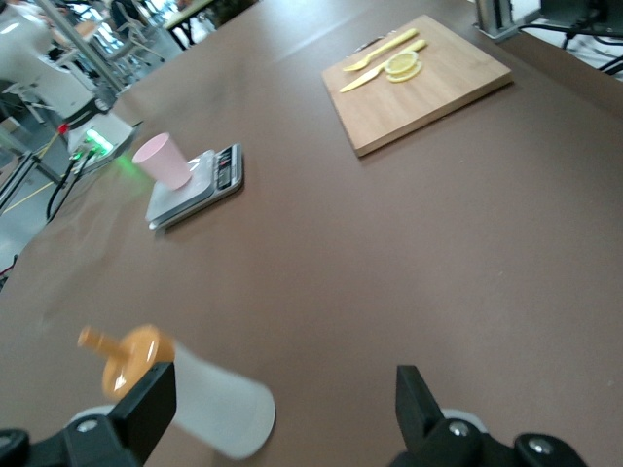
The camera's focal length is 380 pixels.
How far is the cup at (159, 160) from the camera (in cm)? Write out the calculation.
True size: about 9.9 cm
Opposite edges: (147, 142), (178, 188)
Size in pixels = sqrt((178 - 147)^2 + (188 - 142)^2) = 55 px
Distance from the camera = focal length * true size / size in pixels = 380 * 9.9 / 55 = 68.4 cm
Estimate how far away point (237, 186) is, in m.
0.664
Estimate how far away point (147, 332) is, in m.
0.291
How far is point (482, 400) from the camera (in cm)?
29.5
